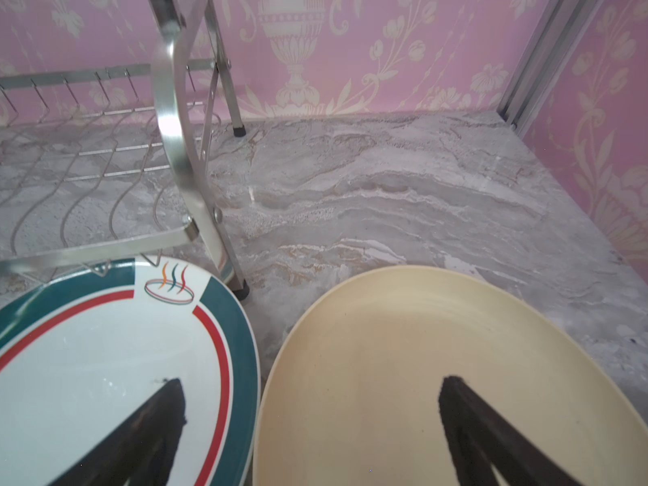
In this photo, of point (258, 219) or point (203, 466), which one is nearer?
point (203, 466)

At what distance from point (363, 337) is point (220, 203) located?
19.1cm

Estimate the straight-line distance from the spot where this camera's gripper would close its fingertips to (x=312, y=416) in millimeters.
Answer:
94

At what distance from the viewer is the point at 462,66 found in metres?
0.38

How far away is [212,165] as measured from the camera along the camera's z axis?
0.32 meters

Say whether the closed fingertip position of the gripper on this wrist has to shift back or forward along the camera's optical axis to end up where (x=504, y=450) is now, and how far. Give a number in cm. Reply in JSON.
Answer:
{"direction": "back", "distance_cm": 2.8}

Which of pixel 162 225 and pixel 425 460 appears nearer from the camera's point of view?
pixel 425 460

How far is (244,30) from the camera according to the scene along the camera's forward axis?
1.093ft

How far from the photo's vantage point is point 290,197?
289 mm

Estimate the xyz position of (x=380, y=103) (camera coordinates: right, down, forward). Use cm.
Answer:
(8.3, -19.4, 40.7)

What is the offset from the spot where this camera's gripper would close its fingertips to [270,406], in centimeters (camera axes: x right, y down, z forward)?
(-2.5, 3.7, 5.9)

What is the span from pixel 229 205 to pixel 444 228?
0.702ft

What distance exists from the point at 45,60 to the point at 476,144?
576 millimetres

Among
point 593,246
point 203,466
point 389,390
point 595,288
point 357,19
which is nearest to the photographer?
point 203,466

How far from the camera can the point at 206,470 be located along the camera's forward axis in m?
0.15

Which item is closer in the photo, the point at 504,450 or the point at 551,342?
the point at 504,450

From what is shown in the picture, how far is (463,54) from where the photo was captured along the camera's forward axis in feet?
1.23

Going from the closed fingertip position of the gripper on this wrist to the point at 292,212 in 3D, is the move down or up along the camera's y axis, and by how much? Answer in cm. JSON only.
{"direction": "up", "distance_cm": 7.7}

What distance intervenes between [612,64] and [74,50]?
25.21 inches

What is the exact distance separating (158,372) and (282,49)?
36.7cm

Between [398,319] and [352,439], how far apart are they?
82 mm

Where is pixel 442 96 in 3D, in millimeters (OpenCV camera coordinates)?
(177, -206, 413)

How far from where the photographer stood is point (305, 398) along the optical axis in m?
0.18

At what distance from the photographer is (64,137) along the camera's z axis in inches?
14.17

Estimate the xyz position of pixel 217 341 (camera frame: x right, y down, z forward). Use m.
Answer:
(-0.075, 0.065, 0.189)

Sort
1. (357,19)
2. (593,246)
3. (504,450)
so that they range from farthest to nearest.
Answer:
(357,19)
(593,246)
(504,450)

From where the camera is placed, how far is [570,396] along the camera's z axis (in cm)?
18.0
